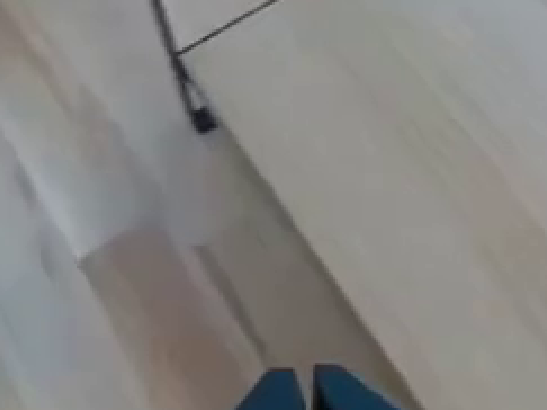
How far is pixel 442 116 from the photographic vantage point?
0.27m

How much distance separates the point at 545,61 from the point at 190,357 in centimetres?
17.0

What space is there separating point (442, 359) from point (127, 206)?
0.14 metres

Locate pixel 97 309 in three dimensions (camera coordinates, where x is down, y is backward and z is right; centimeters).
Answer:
(4.2, -28.8, -7.1)

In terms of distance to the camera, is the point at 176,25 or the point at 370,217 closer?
the point at 370,217

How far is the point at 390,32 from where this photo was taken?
28.3cm

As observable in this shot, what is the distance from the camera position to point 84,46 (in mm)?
341

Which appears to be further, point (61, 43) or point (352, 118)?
point (61, 43)

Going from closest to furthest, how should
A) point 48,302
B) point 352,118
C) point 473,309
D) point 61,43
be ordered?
point 473,309 → point 352,118 → point 48,302 → point 61,43

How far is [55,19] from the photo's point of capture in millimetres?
348

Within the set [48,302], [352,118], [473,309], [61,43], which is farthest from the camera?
[61,43]

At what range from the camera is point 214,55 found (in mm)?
281

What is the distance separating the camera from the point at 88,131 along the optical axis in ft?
1.06

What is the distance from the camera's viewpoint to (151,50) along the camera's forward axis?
1.110 feet

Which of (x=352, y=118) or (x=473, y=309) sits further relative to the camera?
(x=352, y=118)

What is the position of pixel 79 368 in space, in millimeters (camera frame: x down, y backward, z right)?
(64, -279, -76)

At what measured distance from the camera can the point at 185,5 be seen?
1.140 ft

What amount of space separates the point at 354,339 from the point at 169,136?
11.8 centimetres

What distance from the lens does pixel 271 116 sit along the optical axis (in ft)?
0.89

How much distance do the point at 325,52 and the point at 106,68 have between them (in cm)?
11.0

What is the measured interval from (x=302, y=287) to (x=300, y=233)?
42 millimetres

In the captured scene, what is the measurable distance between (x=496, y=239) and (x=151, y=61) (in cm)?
17.4

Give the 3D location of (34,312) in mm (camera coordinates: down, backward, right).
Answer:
(43, -289, -97)
